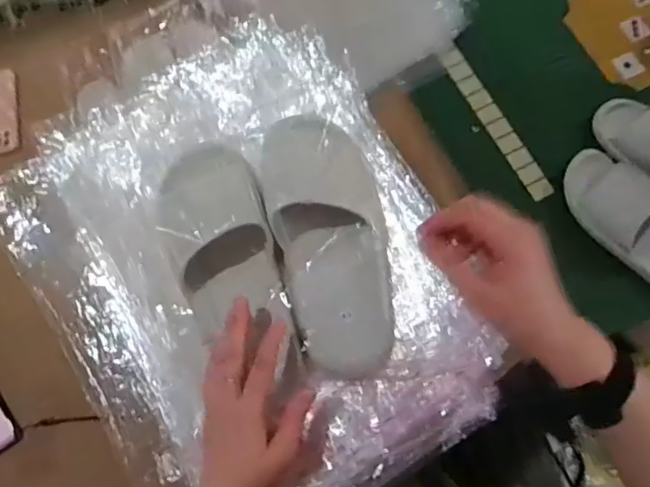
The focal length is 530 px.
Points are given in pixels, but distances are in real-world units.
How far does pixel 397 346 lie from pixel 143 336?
0.833 feet

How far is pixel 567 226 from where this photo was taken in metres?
0.880

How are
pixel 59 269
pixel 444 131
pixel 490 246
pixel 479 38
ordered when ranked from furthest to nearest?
pixel 479 38
pixel 444 131
pixel 59 269
pixel 490 246

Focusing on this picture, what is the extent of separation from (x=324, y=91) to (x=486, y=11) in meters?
0.588

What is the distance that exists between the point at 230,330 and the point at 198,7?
2.280 ft

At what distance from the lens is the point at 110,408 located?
544 millimetres

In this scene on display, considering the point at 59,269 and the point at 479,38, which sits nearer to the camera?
the point at 59,269

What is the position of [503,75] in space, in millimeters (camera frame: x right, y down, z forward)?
(351, -331, 1049)

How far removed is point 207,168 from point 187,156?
0.096ft

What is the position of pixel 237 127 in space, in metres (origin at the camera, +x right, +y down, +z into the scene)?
(-0.099, -0.132, 0.606)

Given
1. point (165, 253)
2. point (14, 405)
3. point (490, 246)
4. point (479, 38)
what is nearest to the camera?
point (490, 246)

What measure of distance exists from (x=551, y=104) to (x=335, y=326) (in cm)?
71.9

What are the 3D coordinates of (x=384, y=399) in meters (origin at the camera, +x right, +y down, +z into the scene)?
(0.059, 0.154, 0.526)

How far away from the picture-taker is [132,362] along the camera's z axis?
1.771ft

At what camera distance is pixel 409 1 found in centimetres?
97.1

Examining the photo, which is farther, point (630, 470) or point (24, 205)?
point (24, 205)

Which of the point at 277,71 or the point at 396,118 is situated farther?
the point at 396,118

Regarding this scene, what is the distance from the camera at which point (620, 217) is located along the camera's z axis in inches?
33.56

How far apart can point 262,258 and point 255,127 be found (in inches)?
6.29

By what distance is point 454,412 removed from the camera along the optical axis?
1.735 ft

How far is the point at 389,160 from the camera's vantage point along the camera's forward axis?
1.957 feet

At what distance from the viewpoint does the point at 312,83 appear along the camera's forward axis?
2.004 ft

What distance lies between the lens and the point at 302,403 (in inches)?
18.70
